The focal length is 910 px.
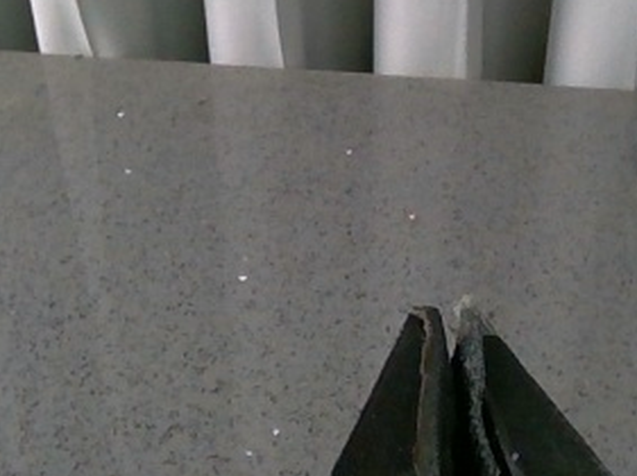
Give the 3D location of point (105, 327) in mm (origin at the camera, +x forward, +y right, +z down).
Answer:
(460, -105, 43)

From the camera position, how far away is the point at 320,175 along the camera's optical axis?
0.572 metres

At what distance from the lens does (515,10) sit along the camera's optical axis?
0.656m

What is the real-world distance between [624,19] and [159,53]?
36.2 cm

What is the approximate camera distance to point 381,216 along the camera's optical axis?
0.533 meters

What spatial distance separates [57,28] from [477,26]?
31.9cm

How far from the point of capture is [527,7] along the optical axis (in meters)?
0.656

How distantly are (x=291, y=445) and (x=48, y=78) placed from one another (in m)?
0.411

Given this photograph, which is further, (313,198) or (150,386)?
(313,198)

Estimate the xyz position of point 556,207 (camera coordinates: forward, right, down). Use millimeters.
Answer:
(539, 143, -19)

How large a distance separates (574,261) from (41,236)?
299 millimetres

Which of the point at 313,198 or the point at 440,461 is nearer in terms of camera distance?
the point at 440,461

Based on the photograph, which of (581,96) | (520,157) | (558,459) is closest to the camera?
(558,459)

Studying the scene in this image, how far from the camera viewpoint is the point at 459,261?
0.496 meters

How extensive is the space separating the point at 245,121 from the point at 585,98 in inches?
9.82

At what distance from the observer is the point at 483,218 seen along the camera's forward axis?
0.529 metres

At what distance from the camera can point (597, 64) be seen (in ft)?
2.140

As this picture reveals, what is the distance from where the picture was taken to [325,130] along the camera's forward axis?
0.620 m

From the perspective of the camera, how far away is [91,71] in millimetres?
701

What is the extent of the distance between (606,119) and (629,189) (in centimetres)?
9.3

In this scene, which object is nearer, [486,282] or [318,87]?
[486,282]

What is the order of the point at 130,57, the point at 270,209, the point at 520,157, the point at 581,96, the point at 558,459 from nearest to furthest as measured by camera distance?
the point at 558,459
the point at 270,209
the point at 520,157
the point at 581,96
the point at 130,57

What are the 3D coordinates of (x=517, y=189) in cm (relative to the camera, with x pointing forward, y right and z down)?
(55.3, 12.3, -3.0)
